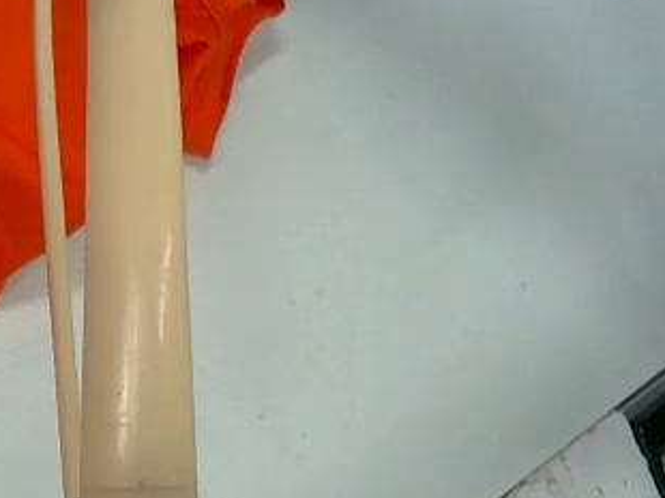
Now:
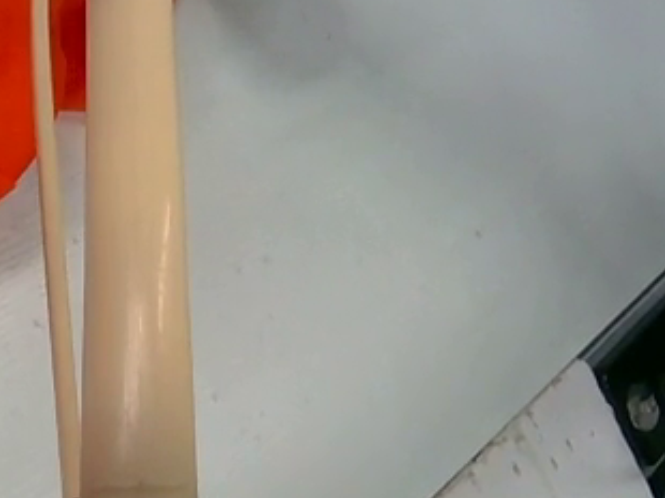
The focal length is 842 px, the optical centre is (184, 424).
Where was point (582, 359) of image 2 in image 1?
[619, 411]
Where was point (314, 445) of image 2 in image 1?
[352, 468]
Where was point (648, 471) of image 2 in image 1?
out of view
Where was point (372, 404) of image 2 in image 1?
[409, 435]
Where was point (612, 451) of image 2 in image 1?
out of view
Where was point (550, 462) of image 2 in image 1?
out of view
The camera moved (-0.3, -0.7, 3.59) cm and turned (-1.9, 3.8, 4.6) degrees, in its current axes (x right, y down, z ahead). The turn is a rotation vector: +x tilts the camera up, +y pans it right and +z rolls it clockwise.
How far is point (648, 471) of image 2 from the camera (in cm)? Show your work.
In image 1: out of view, so can't triangulate
Depth ≈ 50.0 cm
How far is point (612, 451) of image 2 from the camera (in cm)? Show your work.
In image 1: out of view, so can't triangulate
Depth ≈ 48.6 cm
